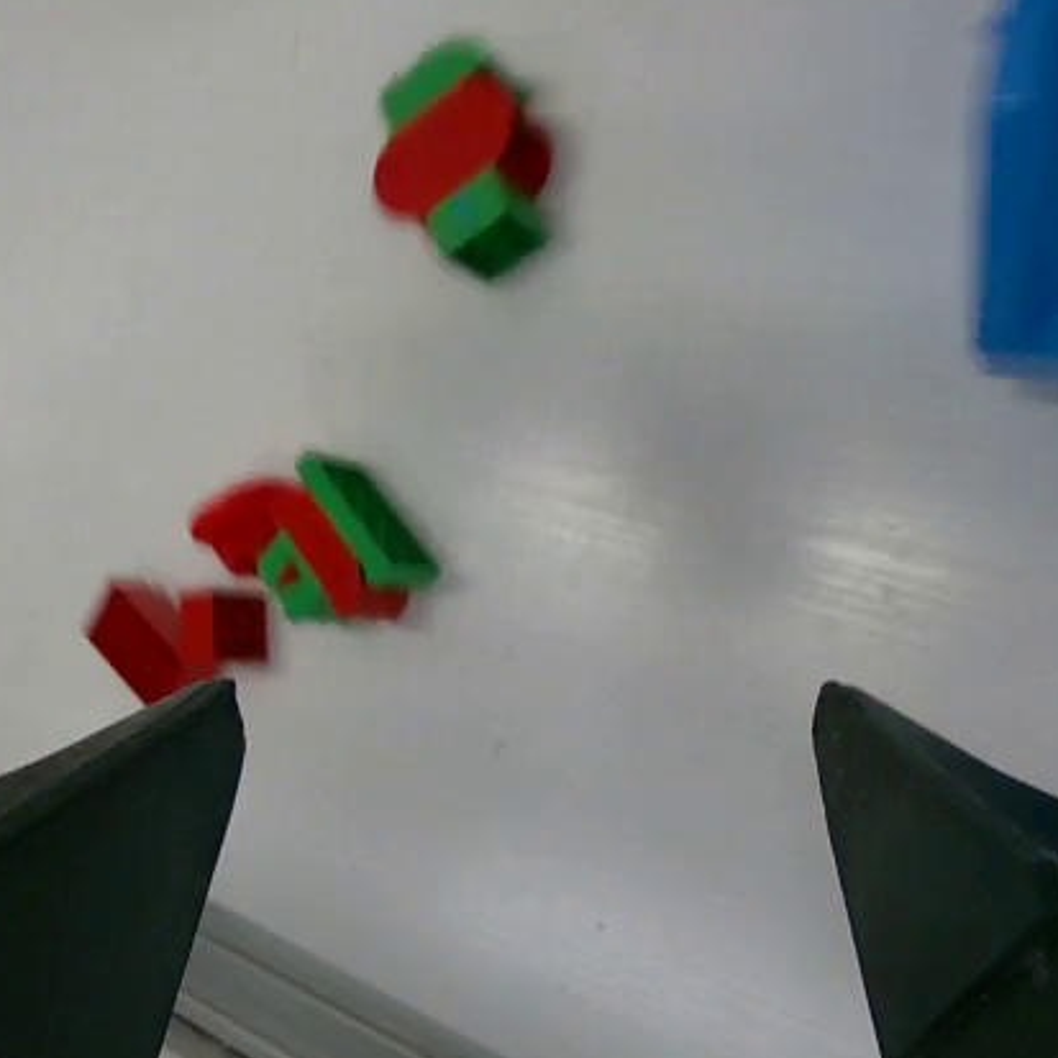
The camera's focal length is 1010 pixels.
[request] check: width of the red lego brick at pixel column 224, row 621 < 8cm? (yes/no)
[reply] Yes.
[request] Next, the distance between the red lego brick at pixel column 224, row 621 and the green brick at pixel column 390, row 552. Answer in centimetres. Leave out the unit.
[reply] 8.8
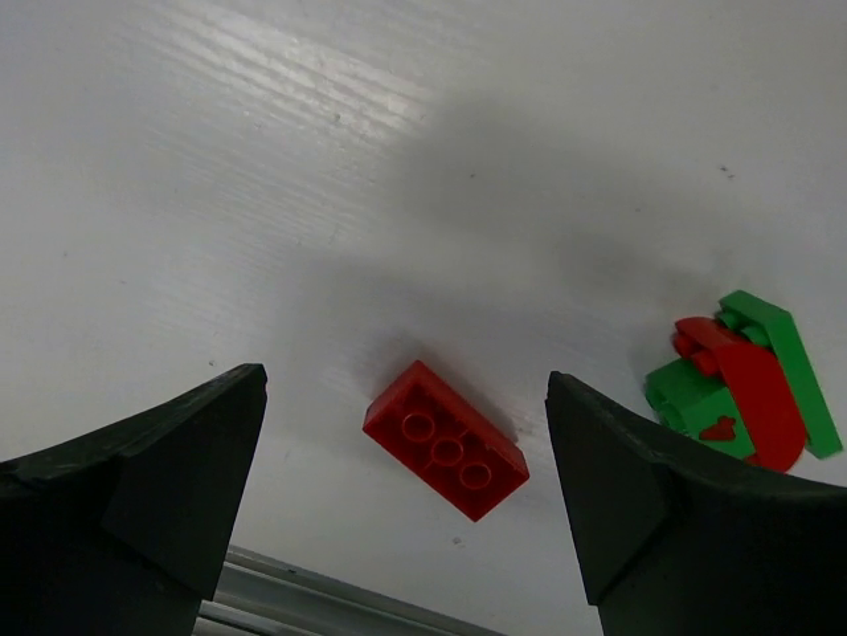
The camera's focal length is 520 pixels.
[request] Next, the distance between the red lego brick at pixel column 418, row 420 and the green brick at pixel column 769, row 325. Answer in centimetres. Leave out the unit.
[reply] 13.1
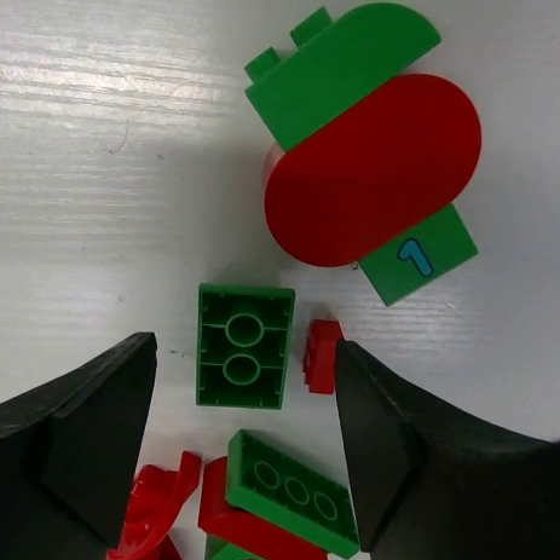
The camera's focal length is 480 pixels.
[request] Next, the distance between the red half-round brick at pixel column 397, row 156 and the boxy green brick at pixel column 273, row 486. Answer in centimetres. Leave out the unit.
[reply] 13.7
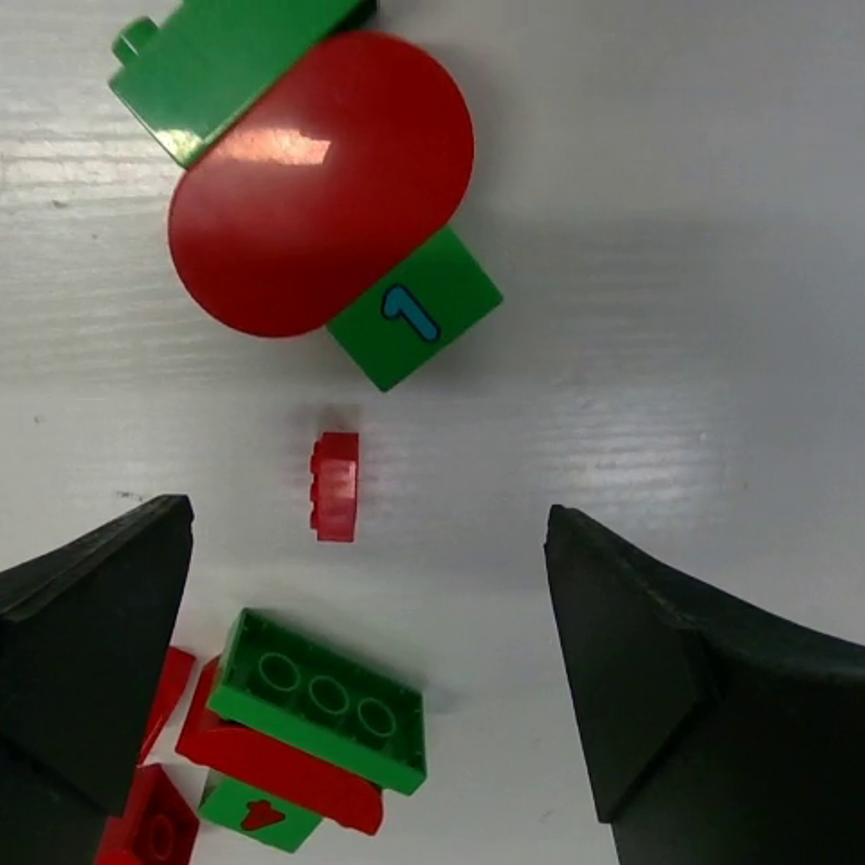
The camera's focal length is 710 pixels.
[request] Next, the distance between the green brick at pixel column 287, row 685 and the red plate at pixel column 346, row 166. Answer in centimetres. Leave out the unit.
[reply] 13.8
